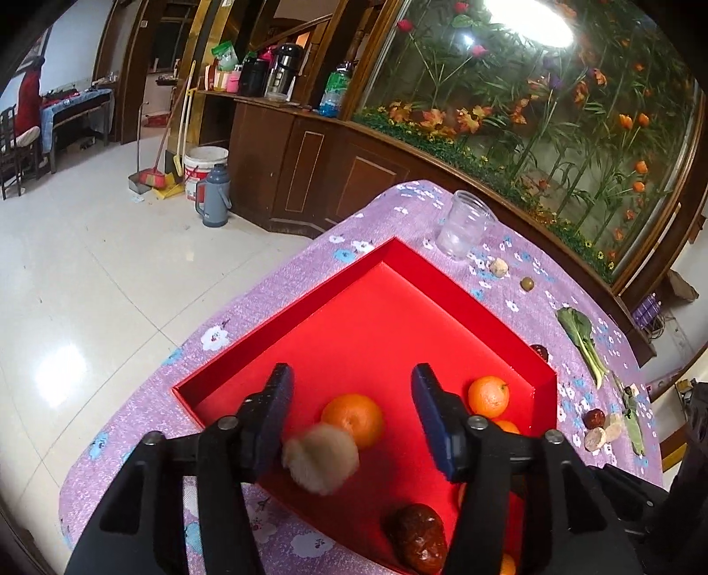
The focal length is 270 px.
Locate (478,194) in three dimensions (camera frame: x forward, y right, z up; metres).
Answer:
(1.129, 0.591, 0.493)

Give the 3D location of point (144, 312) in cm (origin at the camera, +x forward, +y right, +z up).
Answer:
(90.7, -89.1, -5.9)

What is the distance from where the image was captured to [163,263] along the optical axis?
110.8 centimetres

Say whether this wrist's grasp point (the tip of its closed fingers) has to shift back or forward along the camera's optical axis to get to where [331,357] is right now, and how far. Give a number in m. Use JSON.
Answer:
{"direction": "forward", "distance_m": 0.051}

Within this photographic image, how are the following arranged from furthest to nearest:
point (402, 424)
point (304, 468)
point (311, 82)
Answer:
1. point (311, 82)
2. point (402, 424)
3. point (304, 468)

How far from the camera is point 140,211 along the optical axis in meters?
1.29

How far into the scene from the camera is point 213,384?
128mm

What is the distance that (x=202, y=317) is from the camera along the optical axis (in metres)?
1.01

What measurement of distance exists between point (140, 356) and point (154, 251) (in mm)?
624

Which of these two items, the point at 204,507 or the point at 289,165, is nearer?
the point at 204,507

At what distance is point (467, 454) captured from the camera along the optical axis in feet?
0.21

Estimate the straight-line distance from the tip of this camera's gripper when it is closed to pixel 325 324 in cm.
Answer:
7.2

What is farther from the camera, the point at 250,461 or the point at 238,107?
the point at 238,107

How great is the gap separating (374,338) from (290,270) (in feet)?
0.33

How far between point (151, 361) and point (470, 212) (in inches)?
42.78

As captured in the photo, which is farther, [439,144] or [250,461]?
[439,144]

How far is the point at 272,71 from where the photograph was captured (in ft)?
3.60

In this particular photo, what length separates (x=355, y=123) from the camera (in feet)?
3.86

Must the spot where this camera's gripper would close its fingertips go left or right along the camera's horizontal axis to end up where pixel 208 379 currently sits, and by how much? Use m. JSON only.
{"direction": "left", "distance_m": 0.073}

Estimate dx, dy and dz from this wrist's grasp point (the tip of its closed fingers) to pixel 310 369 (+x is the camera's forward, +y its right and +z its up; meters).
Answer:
(0.039, -0.027, -0.011)

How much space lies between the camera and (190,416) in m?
0.10

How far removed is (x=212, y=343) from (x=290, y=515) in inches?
4.80

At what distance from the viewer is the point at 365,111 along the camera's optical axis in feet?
3.82

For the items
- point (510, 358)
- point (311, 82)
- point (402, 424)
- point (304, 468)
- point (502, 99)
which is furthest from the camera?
point (311, 82)

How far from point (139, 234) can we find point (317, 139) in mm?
1131

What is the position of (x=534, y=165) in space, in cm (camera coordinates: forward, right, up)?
(100.3, 89.4, 65.6)

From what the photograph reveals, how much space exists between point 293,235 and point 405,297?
144.0 cm
